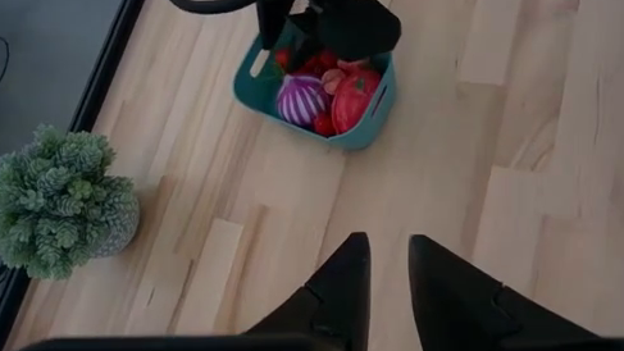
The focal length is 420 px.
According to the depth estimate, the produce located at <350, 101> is 38.6 cm from the camera.
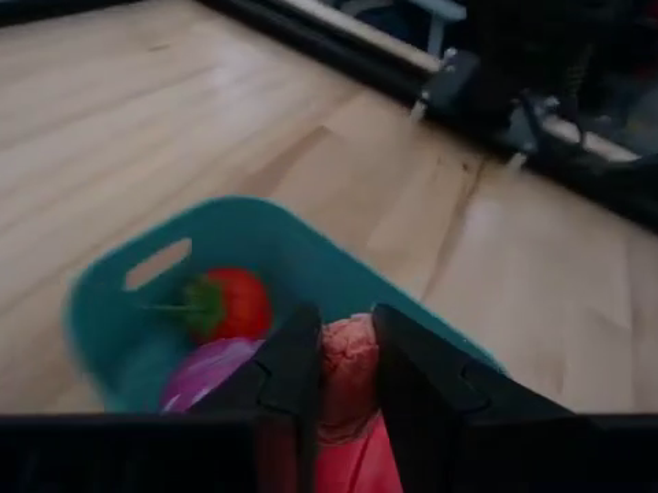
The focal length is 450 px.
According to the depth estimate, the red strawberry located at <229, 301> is 18.4 cm from the camera.
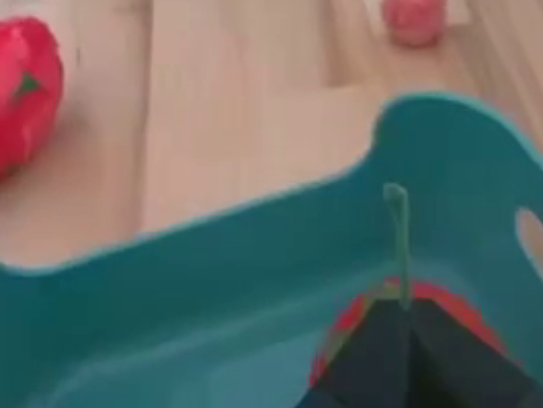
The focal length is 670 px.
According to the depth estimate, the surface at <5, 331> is 17.2 cm from the camera.
